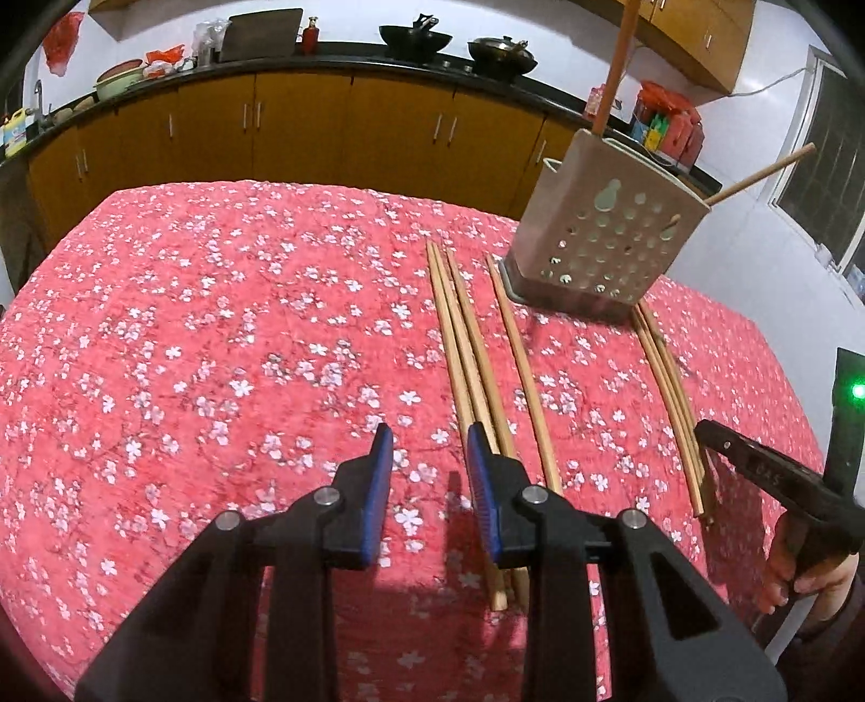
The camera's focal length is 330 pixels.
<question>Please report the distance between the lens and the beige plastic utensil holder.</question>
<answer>19.8 centimeters.</answer>
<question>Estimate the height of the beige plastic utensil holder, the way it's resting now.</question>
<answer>It stands 13.6 centimeters high.</answer>
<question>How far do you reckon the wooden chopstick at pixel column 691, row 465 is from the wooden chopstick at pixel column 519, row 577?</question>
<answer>Somewhere around 16.6 centimeters.</answer>
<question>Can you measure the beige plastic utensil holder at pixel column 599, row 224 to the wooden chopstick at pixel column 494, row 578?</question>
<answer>Somewhere around 22.3 centimeters.</answer>
